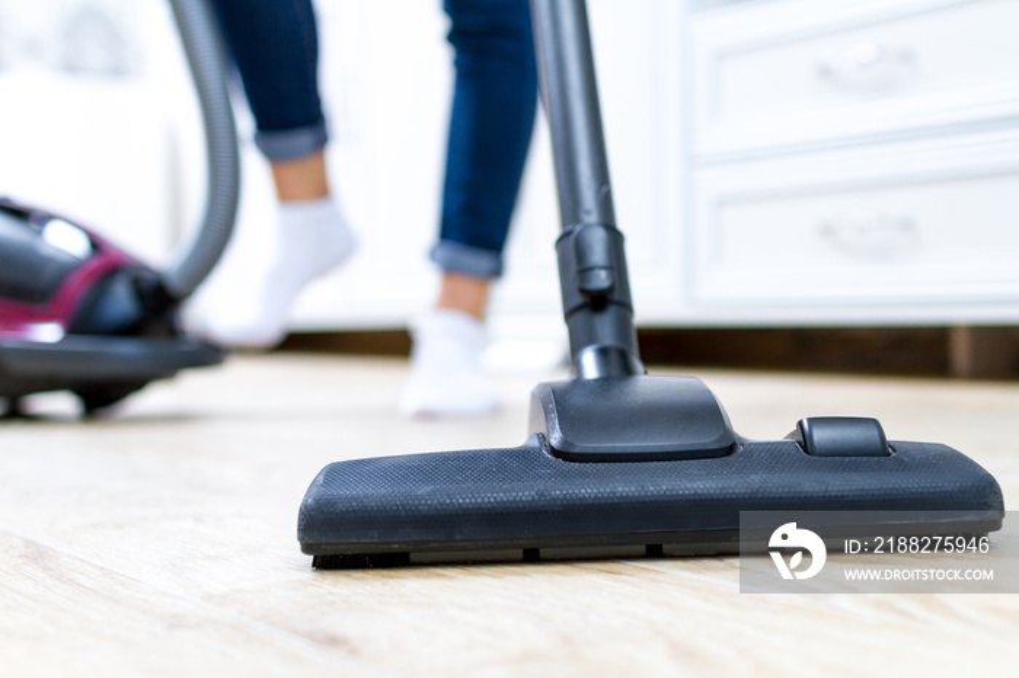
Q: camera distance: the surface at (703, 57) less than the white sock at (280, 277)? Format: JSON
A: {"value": false}
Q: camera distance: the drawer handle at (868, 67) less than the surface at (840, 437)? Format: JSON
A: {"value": false}
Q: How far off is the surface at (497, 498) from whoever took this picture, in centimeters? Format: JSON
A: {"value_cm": 95.4}
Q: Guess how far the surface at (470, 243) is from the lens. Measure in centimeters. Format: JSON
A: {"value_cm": 159.3}
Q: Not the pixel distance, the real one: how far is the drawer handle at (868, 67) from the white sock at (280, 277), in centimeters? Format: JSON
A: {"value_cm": 79.3}
